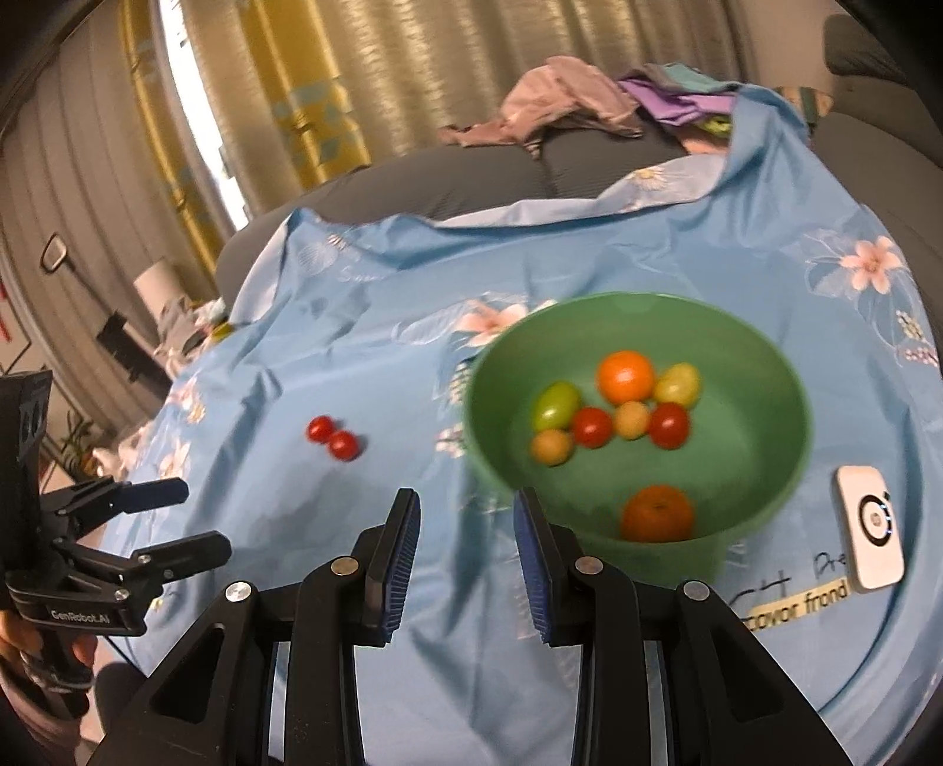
Q: Suppose the orange fruit near (x=659, y=514) and a cup placed at the exact middle of the image trade positions. Which way does the cup travel, left or right?
A: right
Q: One statement says the orange fruit near (x=659, y=514) is right of the image centre; another says it is left. Which should be rejected, the second or the first?
A: the second
